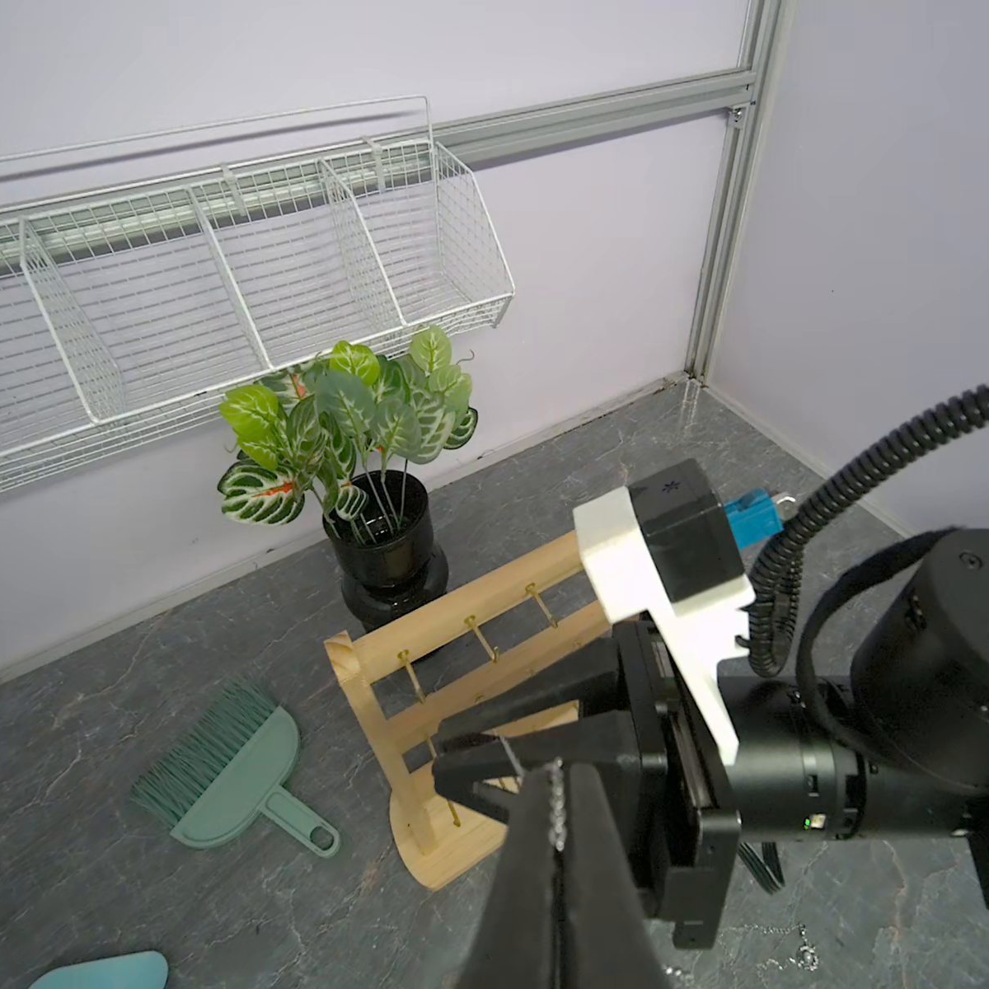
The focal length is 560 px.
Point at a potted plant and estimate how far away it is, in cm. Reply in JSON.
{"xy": [353, 410], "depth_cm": 45.9}
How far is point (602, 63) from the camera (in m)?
0.612
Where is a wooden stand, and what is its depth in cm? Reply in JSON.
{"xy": [447, 853], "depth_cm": 46.2}
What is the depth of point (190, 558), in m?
0.657
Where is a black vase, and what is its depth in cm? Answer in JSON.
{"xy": [392, 571], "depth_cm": 49.0}
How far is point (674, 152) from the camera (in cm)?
73.1
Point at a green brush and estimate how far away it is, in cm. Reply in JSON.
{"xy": [217, 777], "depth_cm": 50.7}
